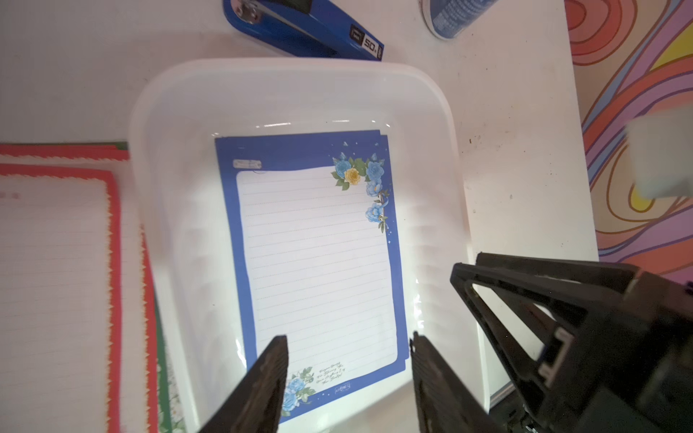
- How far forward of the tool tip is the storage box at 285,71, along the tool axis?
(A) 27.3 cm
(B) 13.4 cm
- B
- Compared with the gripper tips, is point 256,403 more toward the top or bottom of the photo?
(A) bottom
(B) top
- A
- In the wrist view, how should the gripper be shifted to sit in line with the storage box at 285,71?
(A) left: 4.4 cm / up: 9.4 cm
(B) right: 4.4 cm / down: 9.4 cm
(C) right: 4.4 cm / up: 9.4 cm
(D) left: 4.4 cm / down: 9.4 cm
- A
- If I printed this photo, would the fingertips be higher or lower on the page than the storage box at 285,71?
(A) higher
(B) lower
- B
